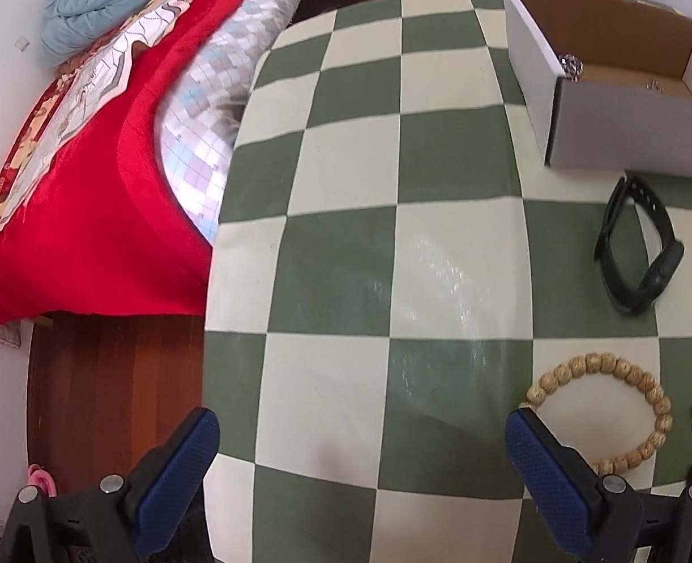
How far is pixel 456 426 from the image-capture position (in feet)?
0.48

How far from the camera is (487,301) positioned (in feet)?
0.53

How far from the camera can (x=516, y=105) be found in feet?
0.63

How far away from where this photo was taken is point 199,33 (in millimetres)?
347

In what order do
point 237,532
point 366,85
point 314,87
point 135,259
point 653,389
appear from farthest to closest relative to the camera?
point 135,259
point 314,87
point 366,85
point 237,532
point 653,389

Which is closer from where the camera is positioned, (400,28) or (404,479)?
(404,479)

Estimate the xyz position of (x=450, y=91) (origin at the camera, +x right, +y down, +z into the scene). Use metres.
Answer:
(0.072, -0.136, 0.213)

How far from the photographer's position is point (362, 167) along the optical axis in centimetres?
21.4

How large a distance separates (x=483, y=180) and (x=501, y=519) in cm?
17.9

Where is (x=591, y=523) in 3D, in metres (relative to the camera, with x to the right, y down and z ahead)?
(0.054, 0.052, 0.048)

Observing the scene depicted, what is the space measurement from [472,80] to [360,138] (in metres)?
0.10

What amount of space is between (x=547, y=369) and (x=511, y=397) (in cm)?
2.2

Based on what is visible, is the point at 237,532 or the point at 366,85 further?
the point at 366,85

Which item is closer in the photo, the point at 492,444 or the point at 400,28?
the point at 492,444

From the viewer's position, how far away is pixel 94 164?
29.4 centimetres

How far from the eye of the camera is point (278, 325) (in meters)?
0.20

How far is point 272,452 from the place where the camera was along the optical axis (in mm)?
172

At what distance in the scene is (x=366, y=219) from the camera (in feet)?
0.65

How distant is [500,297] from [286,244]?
130mm

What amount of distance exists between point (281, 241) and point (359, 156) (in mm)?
75

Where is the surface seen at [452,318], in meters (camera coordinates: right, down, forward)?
(0.052, 0.018, 0.164)

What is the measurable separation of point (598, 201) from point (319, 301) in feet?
0.56

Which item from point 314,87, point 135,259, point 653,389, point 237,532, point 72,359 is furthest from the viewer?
point 72,359
